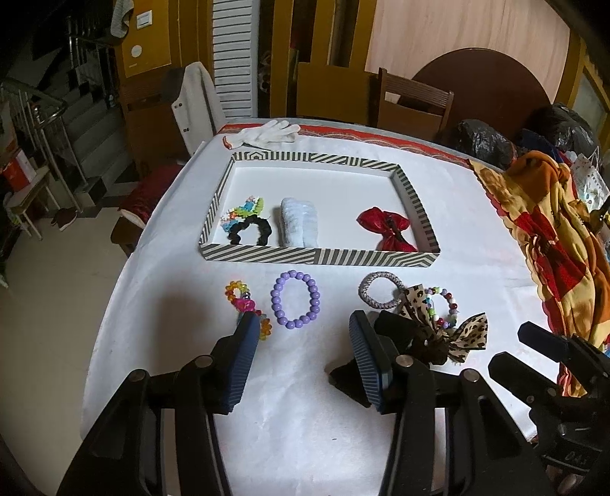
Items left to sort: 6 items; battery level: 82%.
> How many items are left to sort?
There are 6 items left to sort.
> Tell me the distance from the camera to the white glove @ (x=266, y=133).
51.1 centimetres.
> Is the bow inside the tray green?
No, it's red.
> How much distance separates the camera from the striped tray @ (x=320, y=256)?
29.2 centimetres.
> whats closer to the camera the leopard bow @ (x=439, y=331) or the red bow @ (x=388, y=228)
The leopard bow.
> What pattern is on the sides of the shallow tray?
Dark and light stripes
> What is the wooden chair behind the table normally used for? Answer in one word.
Sitting
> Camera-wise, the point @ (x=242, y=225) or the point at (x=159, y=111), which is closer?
The point @ (x=242, y=225).
